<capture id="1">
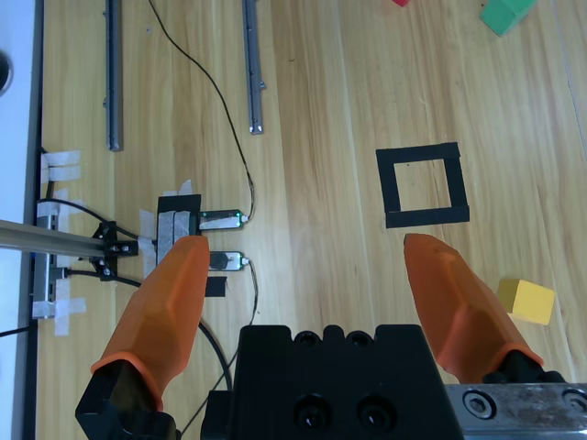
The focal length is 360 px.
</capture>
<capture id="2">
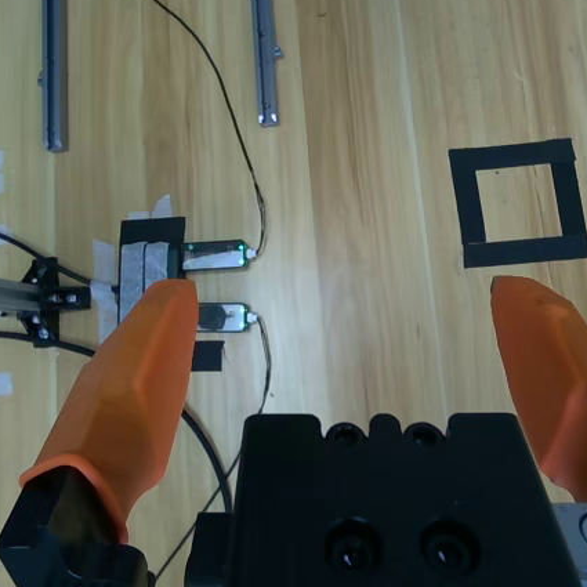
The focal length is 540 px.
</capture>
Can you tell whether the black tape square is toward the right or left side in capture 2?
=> right
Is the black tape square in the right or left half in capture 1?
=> right
